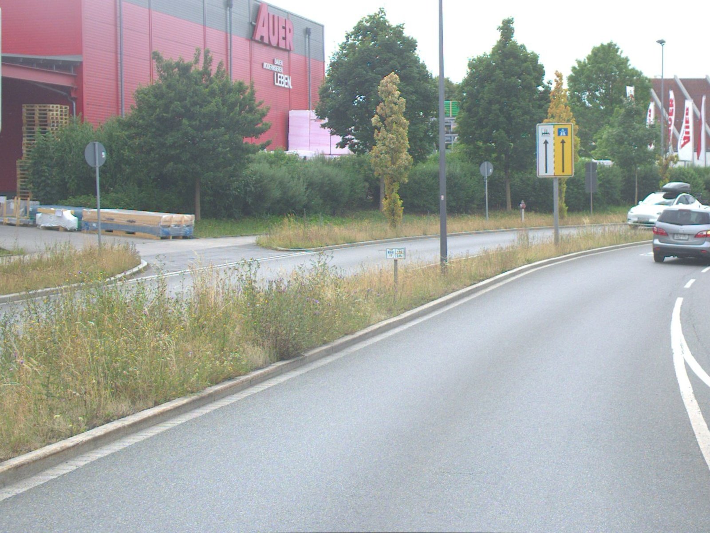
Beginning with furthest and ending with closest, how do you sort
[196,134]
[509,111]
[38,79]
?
[509,111] → [38,79] → [196,134]

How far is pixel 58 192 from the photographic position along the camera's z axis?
56.1 meters

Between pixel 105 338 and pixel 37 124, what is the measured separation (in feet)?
170

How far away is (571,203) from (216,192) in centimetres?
1818

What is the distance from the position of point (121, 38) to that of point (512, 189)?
24.5 meters

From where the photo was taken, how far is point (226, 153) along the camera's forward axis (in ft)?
180

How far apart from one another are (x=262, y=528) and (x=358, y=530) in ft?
1.67

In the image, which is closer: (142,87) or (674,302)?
(674,302)

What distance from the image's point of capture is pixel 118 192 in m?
55.4

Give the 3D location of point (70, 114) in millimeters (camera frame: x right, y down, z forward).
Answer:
(-11110, -5885, 59487)

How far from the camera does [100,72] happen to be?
6217 cm

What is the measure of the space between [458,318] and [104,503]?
14.8 m

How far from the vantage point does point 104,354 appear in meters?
12.8

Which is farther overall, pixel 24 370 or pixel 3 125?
pixel 3 125

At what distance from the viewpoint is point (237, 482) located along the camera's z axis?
9510mm

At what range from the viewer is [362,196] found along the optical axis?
65.8 meters

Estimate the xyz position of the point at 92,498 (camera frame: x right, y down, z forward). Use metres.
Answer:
(-1.51, 1.33, 8.79)

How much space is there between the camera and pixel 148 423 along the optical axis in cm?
1142

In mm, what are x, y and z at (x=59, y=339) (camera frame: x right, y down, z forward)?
(-2669, 651, 13803)

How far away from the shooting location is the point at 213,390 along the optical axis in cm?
1326

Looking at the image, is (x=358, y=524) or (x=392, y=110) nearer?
(x=358, y=524)

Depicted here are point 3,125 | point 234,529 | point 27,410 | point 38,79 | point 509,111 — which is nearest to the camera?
point 234,529

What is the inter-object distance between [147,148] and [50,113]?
617cm
